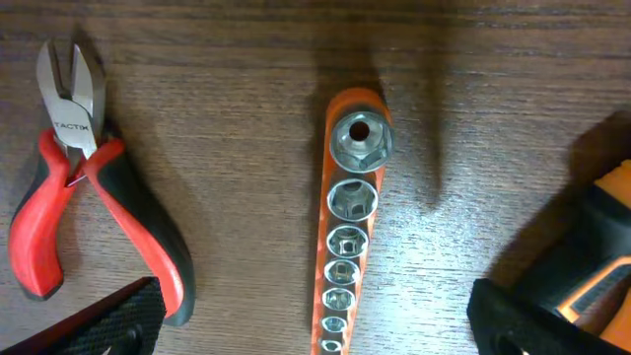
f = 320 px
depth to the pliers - 0.099 meters
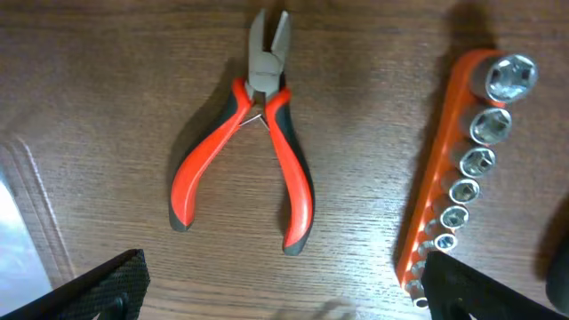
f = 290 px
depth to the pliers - 0.114 meters
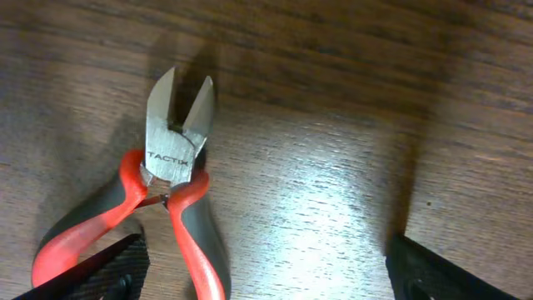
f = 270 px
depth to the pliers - 0.066 meters
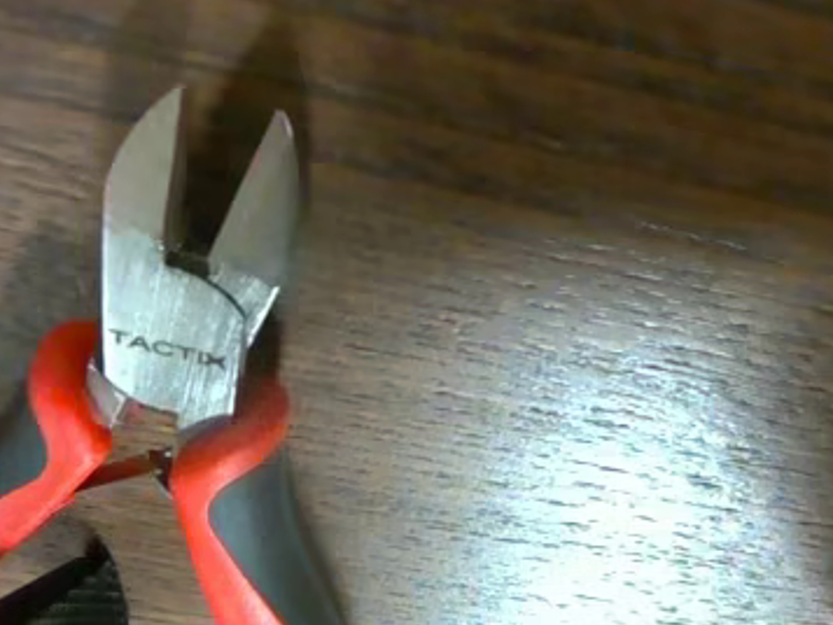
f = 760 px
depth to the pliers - 0.068 meters
